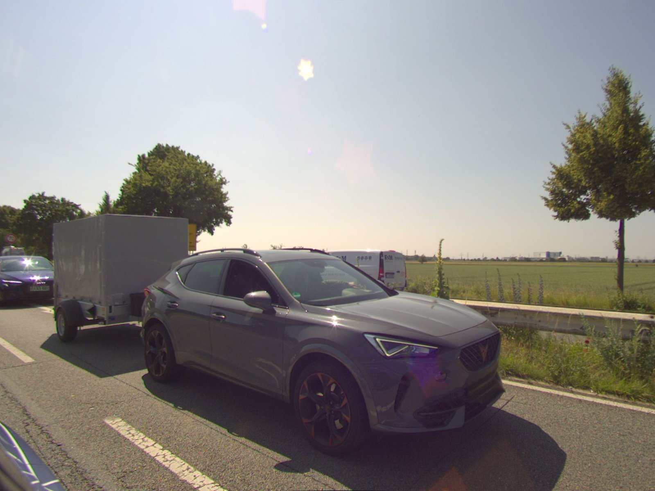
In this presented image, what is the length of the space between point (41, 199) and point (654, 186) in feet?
266

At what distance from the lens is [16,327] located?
8.74 meters

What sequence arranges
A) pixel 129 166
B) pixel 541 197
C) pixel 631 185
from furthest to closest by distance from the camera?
pixel 129 166 > pixel 541 197 > pixel 631 185

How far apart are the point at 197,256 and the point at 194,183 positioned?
3402 cm

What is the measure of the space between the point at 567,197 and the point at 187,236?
56.9 ft

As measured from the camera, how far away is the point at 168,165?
39.6 meters

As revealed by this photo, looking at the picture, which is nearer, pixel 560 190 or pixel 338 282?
pixel 338 282

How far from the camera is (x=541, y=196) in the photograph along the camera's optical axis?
1910 cm

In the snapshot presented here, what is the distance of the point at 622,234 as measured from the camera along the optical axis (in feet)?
55.0

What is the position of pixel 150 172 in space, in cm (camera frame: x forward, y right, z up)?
(3651, -1562, 629)

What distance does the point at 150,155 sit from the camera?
40980 mm

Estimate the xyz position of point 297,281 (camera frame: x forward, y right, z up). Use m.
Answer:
(4.71, -0.34, -0.40)

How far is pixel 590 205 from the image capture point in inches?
688

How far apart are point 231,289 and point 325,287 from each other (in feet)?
4.13

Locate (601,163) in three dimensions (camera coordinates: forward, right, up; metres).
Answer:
(15.99, 10.99, 3.21)

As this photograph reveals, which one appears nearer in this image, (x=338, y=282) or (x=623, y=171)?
(x=338, y=282)

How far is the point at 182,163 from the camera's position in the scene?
37439 millimetres

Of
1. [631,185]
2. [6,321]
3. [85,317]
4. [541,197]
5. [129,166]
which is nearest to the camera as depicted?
[85,317]

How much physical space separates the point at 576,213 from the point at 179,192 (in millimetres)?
29742

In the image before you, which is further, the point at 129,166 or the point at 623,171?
the point at 129,166

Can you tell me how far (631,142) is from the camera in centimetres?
1541

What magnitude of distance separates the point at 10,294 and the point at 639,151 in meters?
21.8

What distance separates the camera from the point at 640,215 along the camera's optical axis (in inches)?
614
